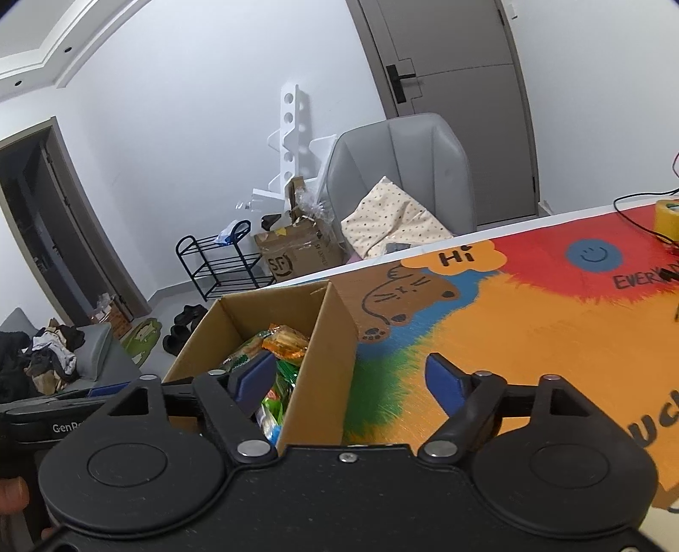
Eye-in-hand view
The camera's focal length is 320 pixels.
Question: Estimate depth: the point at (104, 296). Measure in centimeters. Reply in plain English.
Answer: The depth of the point at (104, 296) is 237.3cm.

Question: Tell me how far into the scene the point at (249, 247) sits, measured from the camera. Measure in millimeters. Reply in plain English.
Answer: The range from the camera to the point at (249, 247) is 2090mm.

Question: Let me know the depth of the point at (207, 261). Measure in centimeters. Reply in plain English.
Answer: The distance between the lens and the point at (207, 261) is 238.5cm.

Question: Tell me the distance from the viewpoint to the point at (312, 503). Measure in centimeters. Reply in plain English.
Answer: The point at (312, 503) lies at roughly 4.3cm from the camera.

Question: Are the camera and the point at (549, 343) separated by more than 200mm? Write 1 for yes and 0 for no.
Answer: 1

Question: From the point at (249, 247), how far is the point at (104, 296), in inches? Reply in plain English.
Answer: The distance separating the point at (249, 247) and the point at (104, 296) is roughly 65.1in.

